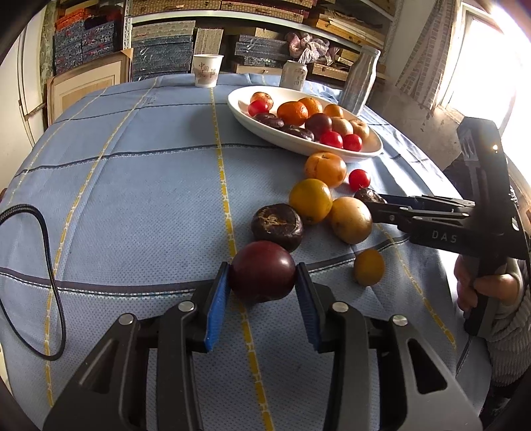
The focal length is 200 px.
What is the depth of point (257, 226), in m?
0.14
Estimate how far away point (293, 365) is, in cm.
10.1
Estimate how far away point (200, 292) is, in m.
0.09
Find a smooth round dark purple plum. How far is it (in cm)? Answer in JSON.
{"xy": [262, 275], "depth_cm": 10.7}
